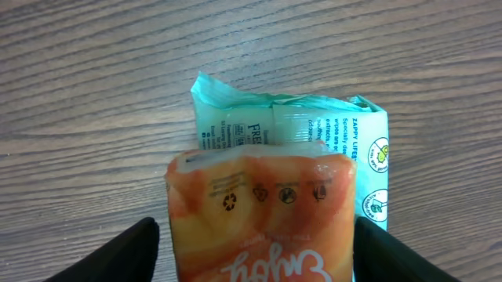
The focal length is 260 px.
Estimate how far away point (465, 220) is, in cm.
22.0
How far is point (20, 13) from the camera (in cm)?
17.8
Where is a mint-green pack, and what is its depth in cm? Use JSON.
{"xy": [243, 117], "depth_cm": 8.9}
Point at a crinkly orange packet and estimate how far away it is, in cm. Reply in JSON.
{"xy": [260, 197], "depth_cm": 6.9}
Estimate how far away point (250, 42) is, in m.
0.192
